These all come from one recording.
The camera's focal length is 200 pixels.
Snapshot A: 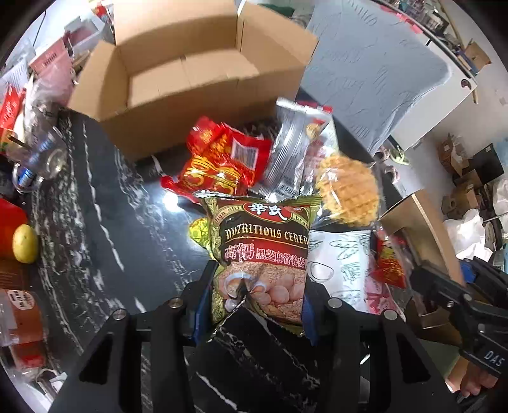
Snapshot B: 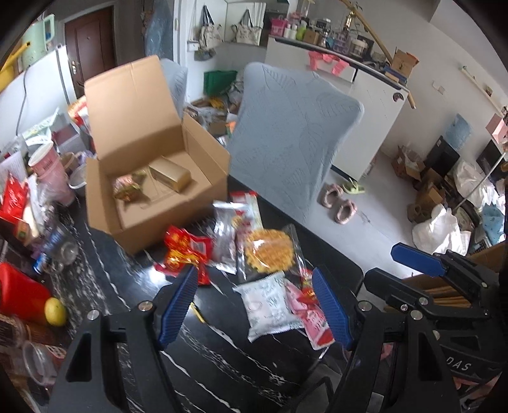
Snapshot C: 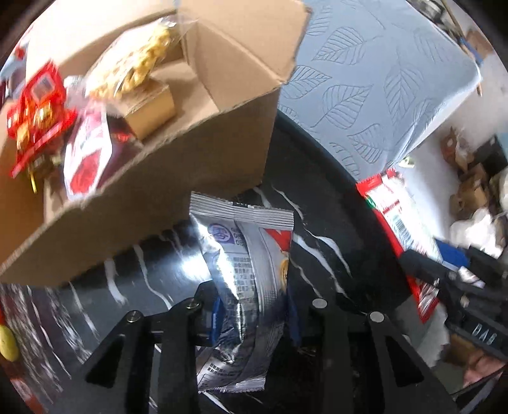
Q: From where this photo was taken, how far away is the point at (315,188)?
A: About 13.1 cm.
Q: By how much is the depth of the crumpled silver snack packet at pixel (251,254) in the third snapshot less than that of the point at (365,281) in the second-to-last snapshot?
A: 2.5 cm.
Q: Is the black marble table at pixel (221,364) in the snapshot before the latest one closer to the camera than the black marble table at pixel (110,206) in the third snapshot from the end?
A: No.
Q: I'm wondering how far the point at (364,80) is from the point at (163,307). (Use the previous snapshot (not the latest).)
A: About 154.0 cm.
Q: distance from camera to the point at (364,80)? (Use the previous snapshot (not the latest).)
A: About 94.7 cm.
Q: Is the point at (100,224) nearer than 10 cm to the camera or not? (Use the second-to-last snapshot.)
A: No.
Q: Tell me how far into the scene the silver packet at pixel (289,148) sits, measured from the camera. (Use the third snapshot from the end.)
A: About 18.1 cm.
